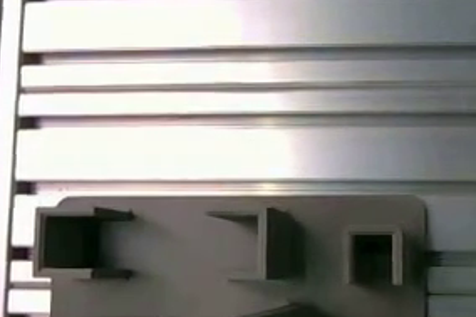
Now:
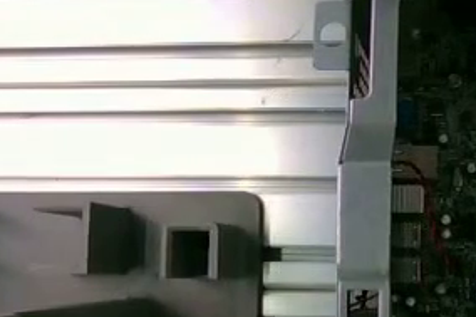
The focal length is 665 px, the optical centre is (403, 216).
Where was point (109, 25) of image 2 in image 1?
[262, 27]
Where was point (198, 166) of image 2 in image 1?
[358, 170]
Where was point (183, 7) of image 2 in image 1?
[339, 8]
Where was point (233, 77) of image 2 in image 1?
[393, 80]
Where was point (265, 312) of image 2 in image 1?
out of view
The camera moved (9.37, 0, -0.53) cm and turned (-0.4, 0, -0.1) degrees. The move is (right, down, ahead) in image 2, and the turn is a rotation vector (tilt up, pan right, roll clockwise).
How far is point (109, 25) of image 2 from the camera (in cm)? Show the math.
Same point in image 1: (262, 27)
Lens distortion: small
With the camera's turn undone = (262, 27) rotated by (0.4, 0, 0.1) degrees = (262, 22)
Shift in x = 262 - 109 = 153 px
Pixels from centre = 262 - 403 = -141 px
Depth = (focal length · move right - pixels from centre · move ahead) / shift = (665 · 9.37 - (-141) · (-0.53)) / 153 = (6231.05 - 74.73) / 153 = 6156.32 / 153 = 40.2 cm
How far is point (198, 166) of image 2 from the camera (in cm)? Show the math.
Same point in image 1: (358, 170)
Lens distortion: small
With the camera's turn undone = (358, 170) rotated by (0.4, 0, 0.1) degrees = (358, 165)
Shift in x = 358 - 198 = 160 px
Pixels from centre = 358 - 403 = -45 px
Depth = (focal length · move right - pixels from centre · move ahead) / shift = (665 · 9.37 - (-45) · (-0.53)) / 160 = (6231.05 - 23.85) / 160 = 6207.2 / 160 = 38.8 cm
